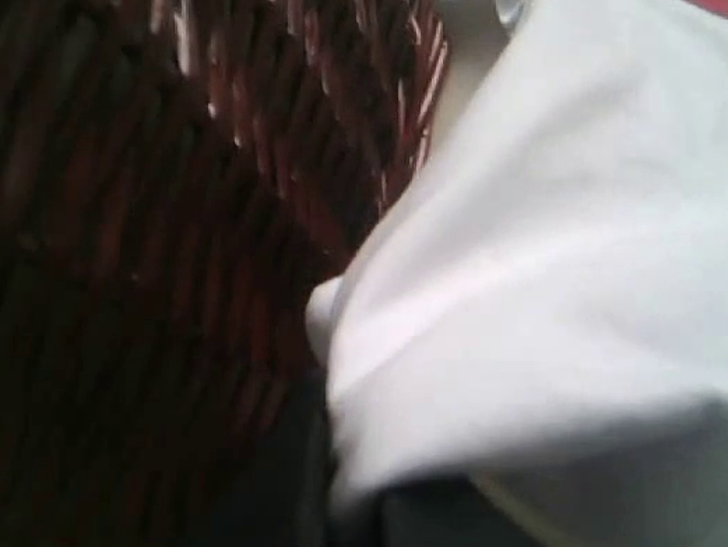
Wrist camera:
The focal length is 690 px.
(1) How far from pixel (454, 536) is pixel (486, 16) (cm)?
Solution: 29.3 centimetres
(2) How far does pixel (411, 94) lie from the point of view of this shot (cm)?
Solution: 28.5 centimetres
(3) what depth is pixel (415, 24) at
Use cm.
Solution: 28.0 centimetres
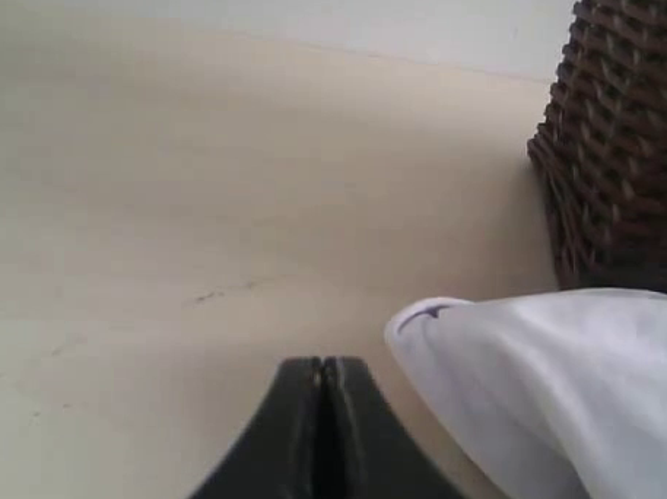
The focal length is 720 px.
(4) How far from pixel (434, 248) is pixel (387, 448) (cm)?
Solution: 36.9 centimetres
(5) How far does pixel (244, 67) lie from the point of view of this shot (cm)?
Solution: 60.6 centimetres
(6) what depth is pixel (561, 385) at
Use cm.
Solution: 26.1 centimetres
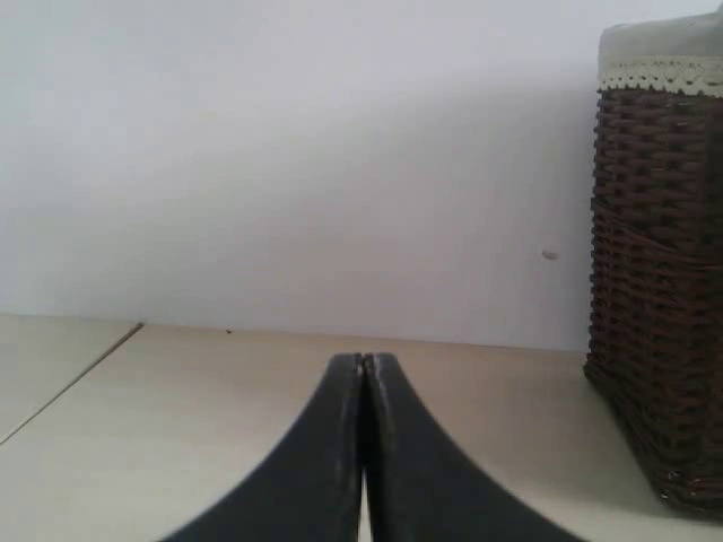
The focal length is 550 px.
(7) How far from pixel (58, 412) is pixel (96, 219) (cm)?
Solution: 24.7 centimetres
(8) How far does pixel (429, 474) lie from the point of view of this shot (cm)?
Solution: 7.3 centimetres
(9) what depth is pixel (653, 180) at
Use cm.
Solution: 41.6 centimetres
